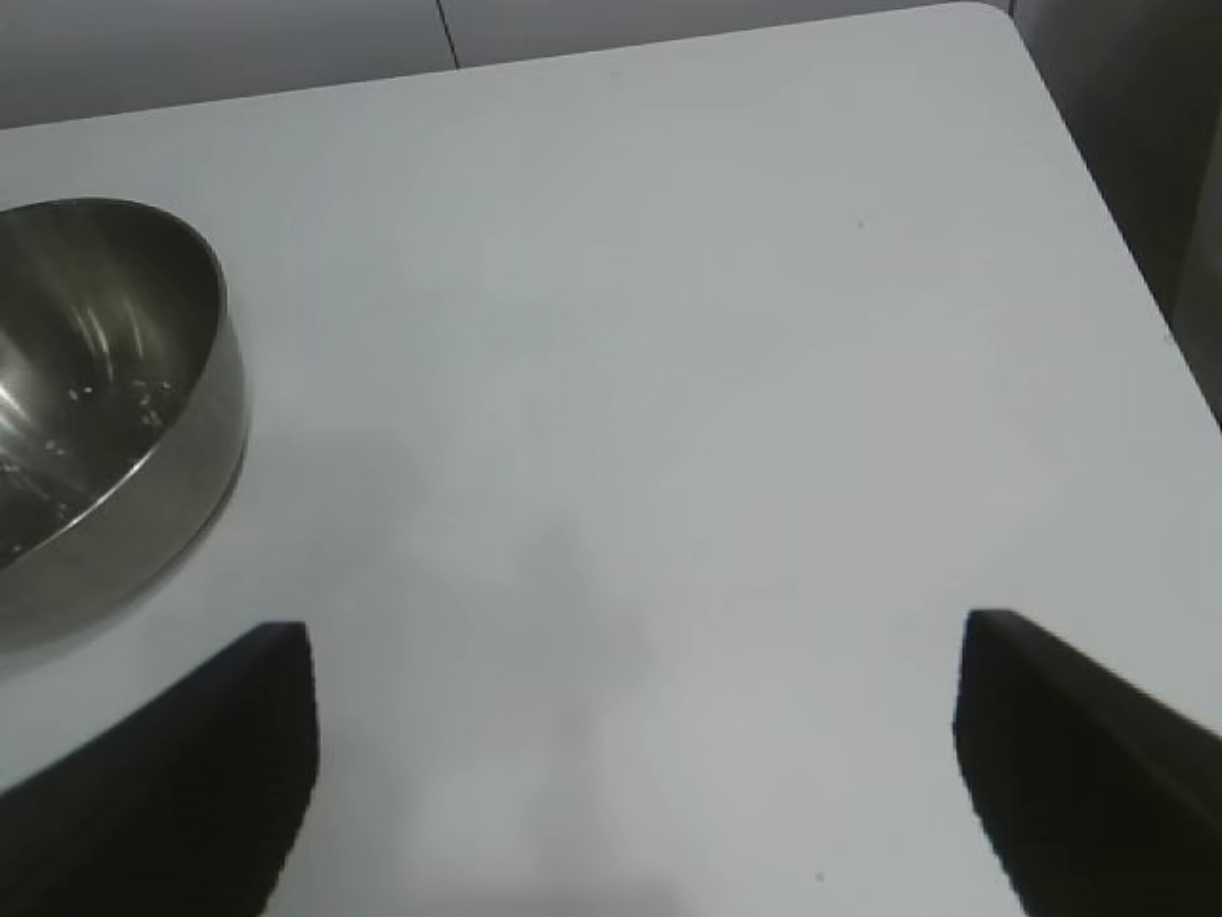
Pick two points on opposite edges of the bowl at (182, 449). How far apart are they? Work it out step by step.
Real span ≈ 18.6 cm
Edges: (124, 201), (124, 606)
Span in the image = 606 - 201 = 405 px
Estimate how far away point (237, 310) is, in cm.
52.1
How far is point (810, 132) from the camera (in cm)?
55.1
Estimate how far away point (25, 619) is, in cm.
35.9
